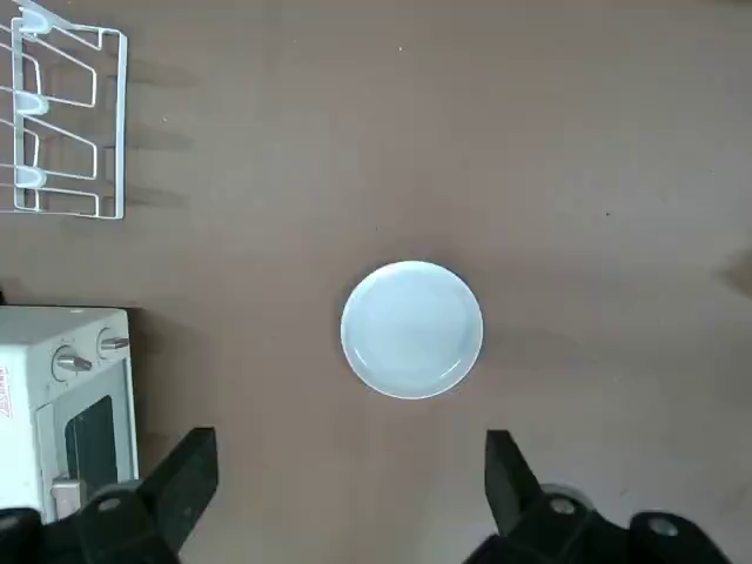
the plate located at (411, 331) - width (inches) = 7.2
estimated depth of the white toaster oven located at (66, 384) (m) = 0.465
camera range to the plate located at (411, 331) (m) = 0.604
